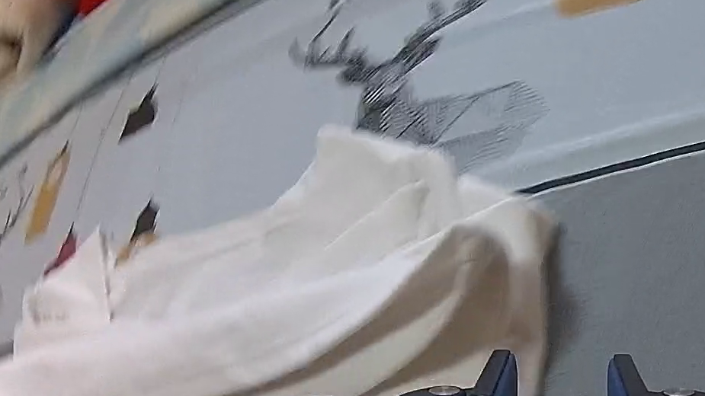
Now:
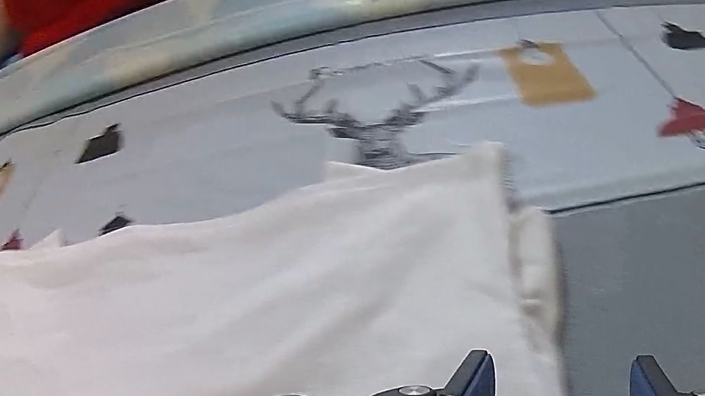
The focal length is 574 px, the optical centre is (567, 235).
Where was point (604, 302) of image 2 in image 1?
[612, 320]
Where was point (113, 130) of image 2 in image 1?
[150, 97]
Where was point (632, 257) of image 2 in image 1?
[658, 251]
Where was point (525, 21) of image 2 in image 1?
out of view
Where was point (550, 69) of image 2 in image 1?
out of view
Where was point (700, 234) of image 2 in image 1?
out of view
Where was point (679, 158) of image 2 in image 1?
out of view
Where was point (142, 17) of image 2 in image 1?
out of view
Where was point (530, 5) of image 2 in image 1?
out of view
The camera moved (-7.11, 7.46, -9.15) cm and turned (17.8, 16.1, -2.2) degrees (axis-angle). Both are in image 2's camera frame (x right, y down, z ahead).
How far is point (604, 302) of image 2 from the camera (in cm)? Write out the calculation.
Match in image 1: (612, 320)
Lens distortion: small
Corrected for the turn = (612, 320) rotated by (-17.8, -16.1, 2.2) degrees = (436, 521)
Shift in y = 521 - 302 = 219 px
Pixels from centre = 521 - 235 = 286 px
Depth = (focal length * move down - pixels from centre * move ahead) / shift = (574 * 7.46 - 286 * (-9.15)) / 219 = (4282.04 - (-2616.9)) / 219 = 6898.94 / 219 = 31.5 cm
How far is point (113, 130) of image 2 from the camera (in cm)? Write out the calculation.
Match in image 1: (150, 97)
Lens distortion: too large to triangulate
Estimated depth ≈ 44.3 cm
